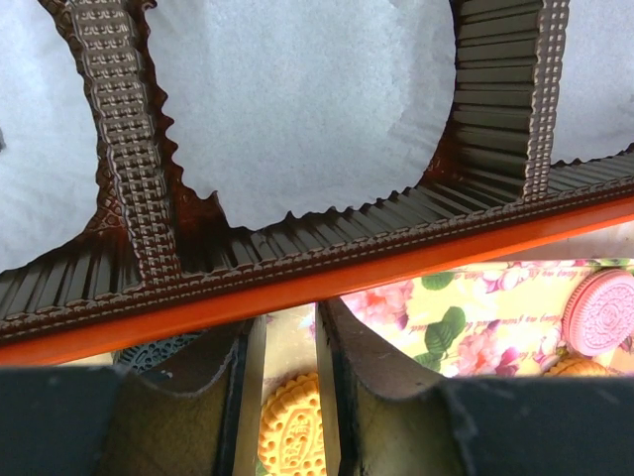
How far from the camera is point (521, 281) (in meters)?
0.200

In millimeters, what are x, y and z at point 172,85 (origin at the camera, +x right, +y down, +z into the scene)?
(-42, -44, 122)

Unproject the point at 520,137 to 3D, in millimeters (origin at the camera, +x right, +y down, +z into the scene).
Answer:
(57, -28, 123)

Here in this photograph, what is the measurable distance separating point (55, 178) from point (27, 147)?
1.1 cm

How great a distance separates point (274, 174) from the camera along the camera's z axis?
14.2cm

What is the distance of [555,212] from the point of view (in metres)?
0.124

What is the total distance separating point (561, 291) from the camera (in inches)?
8.31

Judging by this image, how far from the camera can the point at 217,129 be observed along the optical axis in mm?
130

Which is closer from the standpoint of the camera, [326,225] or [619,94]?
[326,225]

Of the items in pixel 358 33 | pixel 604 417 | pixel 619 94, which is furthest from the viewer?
pixel 619 94

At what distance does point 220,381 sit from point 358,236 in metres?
0.052

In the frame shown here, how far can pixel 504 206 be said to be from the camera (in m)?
0.122

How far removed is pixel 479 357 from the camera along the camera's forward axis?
20.4cm

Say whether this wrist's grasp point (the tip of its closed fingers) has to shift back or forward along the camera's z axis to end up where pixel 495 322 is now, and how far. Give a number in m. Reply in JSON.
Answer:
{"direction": "forward", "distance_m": 0.053}

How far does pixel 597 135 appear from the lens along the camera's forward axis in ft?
0.612

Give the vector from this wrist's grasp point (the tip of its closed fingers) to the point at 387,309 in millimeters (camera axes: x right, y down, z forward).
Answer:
(38, 10, 28)

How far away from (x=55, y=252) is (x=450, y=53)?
0.426 ft

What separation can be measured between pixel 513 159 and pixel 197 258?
93mm

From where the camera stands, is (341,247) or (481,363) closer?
(341,247)

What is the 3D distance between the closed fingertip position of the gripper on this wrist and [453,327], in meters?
0.085

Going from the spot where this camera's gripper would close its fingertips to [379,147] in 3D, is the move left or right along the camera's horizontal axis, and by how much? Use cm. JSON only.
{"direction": "right", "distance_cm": 3.1}

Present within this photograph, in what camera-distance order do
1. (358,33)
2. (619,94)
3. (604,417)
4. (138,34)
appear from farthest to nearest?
(619,94) → (358,33) → (138,34) → (604,417)

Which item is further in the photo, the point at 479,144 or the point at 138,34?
the point at 479,144

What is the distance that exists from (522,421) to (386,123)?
12.2cm

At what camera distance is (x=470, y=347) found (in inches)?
7.88

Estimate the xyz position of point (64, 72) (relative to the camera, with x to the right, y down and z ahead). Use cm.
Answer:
(-6.8, -4.5, 11.0)

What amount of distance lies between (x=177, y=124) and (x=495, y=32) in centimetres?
9.5
